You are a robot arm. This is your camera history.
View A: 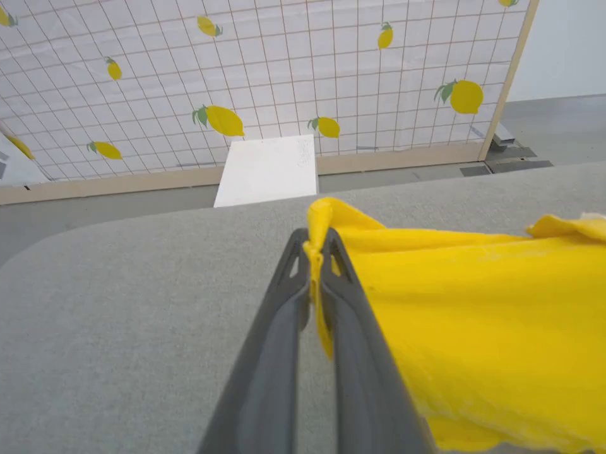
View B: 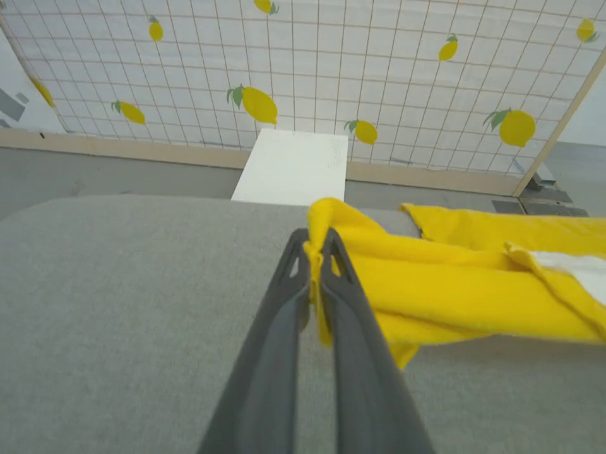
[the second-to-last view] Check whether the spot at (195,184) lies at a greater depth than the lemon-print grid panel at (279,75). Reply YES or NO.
YES
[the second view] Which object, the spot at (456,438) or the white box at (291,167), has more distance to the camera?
Checking the spot at (456,438) against the white box at (291,167), the farther from the camera turns out to be the white box at (291,167).
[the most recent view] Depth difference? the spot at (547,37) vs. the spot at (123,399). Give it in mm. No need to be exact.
From the viewpoint, the spot at (547,37) is farther than the spot at (123,399) by approximately 355 mm.
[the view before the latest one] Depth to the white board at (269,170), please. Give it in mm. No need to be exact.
The white board at (269,170) is at a depth of 706 mm.
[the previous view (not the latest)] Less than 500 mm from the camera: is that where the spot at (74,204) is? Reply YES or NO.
NO
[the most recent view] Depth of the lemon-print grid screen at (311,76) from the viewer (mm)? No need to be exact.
The lemon-print grid screen at (311,76) is at a depth of 642 mm.
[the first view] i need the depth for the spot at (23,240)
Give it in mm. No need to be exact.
The depth of the spot at (23,240) is 845 mm.
